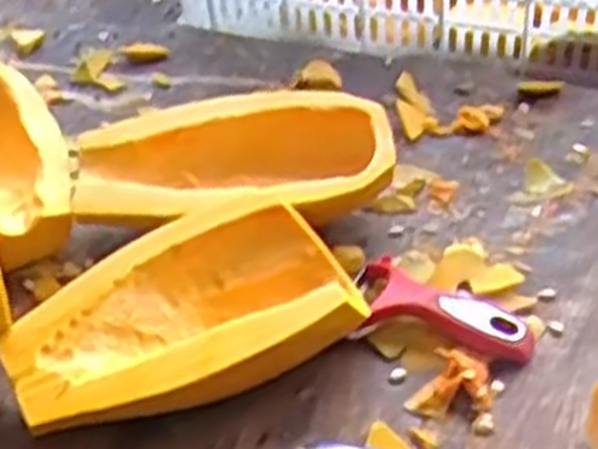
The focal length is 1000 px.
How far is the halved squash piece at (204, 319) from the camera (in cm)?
58.5
